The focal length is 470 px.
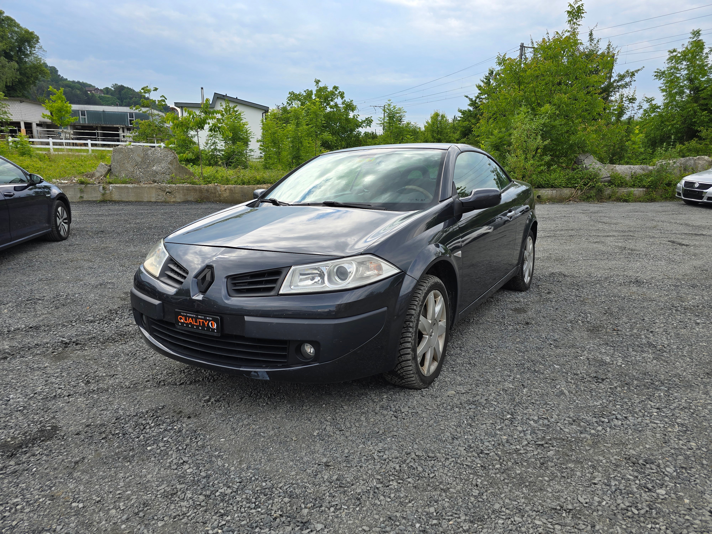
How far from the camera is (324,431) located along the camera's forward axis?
241 cm

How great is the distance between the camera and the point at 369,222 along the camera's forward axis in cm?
283

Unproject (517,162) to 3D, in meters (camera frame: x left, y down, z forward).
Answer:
(-4.91, -3.19, 14.38)

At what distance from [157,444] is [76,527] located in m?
0.54

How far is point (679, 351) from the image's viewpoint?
3.42 meters

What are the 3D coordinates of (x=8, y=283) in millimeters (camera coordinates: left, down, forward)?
(3741, 183, 5094)

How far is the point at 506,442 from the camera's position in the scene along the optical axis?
230 cm

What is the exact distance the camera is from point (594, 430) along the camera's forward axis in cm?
240

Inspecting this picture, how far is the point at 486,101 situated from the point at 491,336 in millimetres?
14893

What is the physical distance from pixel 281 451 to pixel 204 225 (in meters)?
1.57

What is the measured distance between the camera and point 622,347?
3.50m

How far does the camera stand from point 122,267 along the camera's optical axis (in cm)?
584

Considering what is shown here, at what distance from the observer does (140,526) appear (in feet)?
5.81

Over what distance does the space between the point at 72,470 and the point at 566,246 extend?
7.34 meters

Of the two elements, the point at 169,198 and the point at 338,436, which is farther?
the point at 169,198

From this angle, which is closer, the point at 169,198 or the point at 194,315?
the point at 194,315

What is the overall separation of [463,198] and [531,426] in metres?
1.55

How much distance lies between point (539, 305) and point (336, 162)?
7.74 ft

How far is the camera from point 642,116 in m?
22.5

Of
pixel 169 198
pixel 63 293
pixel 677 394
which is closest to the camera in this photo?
pixel 677 394

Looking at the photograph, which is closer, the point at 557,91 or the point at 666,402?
the point at 666,402

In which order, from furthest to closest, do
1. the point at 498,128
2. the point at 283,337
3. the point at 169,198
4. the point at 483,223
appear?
1. the point at 498,128
2. the point at 169,198
3. the point at 483,223
4. the point at 283,337

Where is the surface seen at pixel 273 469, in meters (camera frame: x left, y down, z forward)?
(0.37, 0.90, 2.11)
